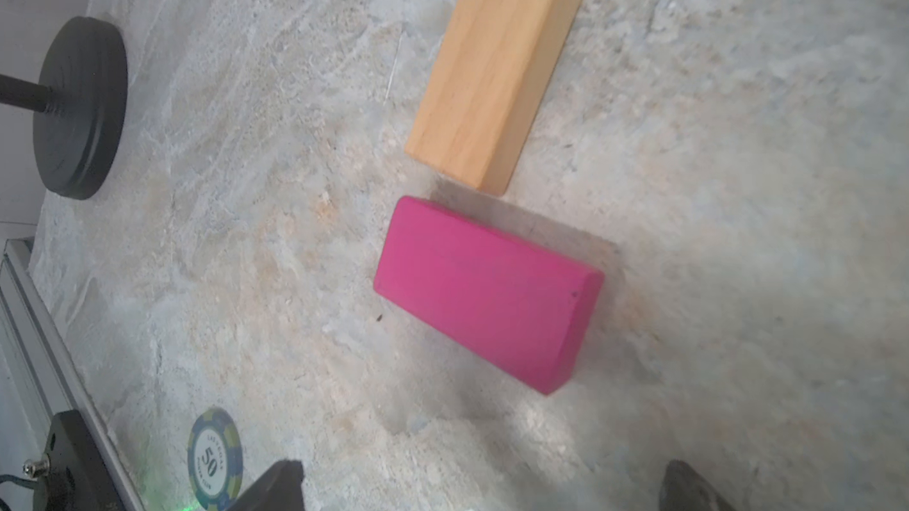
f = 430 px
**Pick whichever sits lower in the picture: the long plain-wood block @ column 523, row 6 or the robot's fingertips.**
The robot's fingertips

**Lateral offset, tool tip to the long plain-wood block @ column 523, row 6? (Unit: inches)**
0.4 right

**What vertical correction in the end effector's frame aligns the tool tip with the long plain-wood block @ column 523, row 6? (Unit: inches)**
3.4 up

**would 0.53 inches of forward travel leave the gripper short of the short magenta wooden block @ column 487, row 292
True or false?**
True

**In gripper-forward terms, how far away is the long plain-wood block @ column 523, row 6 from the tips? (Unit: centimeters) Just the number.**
5.9

